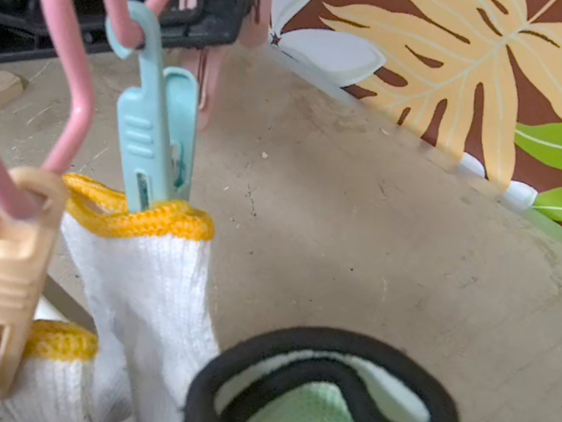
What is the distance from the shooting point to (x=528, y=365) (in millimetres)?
346

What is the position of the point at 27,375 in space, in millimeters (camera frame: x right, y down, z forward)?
(-70, 42, 131)

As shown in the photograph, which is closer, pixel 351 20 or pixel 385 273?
pixel 385 273

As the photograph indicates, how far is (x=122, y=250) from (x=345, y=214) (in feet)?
0.844

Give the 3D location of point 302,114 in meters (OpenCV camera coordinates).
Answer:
(0.016, -0.074, 0.453)

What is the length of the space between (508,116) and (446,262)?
5.16 inches

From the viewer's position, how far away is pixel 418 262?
0.380 m

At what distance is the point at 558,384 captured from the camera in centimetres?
34.1

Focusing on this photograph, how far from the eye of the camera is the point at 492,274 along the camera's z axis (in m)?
0.386

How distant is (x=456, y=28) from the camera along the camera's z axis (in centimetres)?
42.6

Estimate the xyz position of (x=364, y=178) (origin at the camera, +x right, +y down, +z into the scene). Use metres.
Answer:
(0.064, -0.022, 0.421)

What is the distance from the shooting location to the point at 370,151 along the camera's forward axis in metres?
0.442

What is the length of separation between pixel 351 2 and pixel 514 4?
13.1cm

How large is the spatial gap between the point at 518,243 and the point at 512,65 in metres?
0.125

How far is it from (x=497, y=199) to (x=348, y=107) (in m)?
0.147

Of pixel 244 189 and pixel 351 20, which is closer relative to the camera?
pixel 244 189

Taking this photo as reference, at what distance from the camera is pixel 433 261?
15.11 inches

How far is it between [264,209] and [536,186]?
0.236m

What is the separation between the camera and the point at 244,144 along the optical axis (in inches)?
16.51

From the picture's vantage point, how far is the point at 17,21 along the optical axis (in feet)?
0.492
